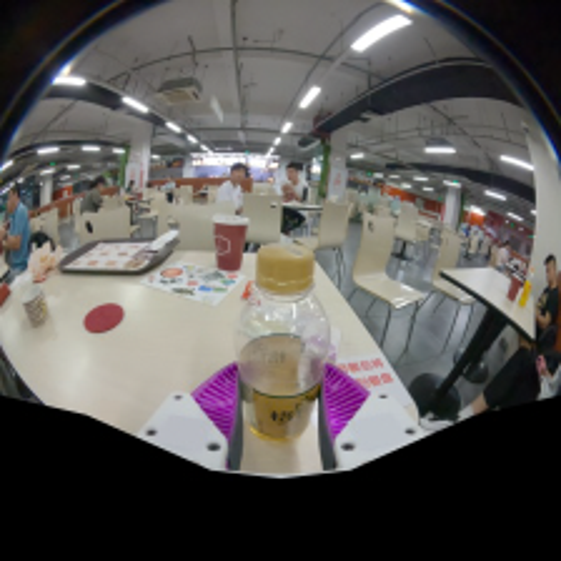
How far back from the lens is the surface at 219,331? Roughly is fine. Roughly 0.32 m.
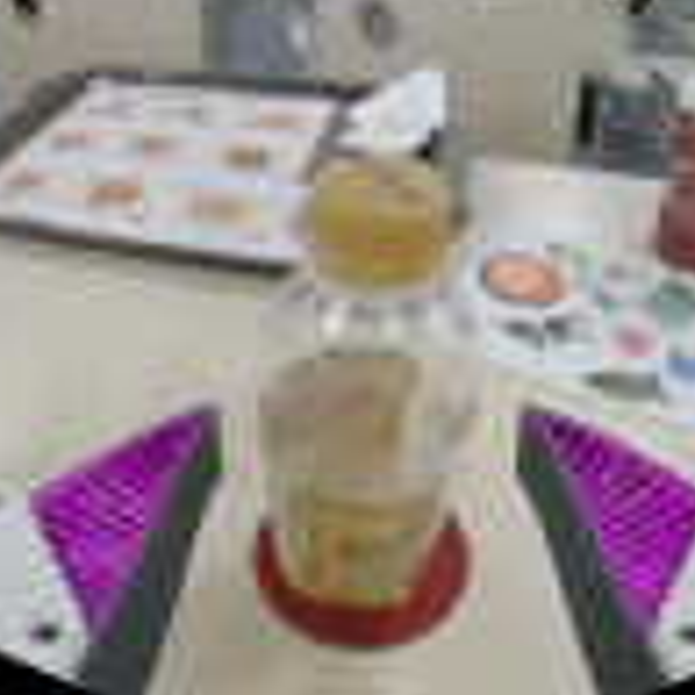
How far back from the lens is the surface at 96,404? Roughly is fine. Roughly 0.31 m.
